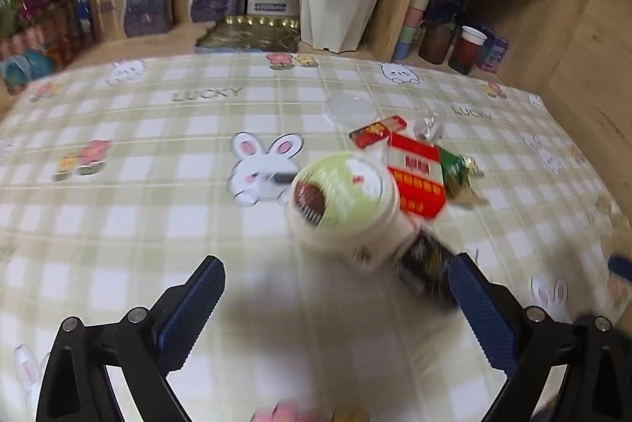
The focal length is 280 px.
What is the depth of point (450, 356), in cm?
17.0
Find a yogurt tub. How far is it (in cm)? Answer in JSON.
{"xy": [342, 211], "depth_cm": 20.1}
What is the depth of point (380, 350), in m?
0.169
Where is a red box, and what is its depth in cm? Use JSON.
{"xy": [413, 164], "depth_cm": 25.5}
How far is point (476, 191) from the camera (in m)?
0.298
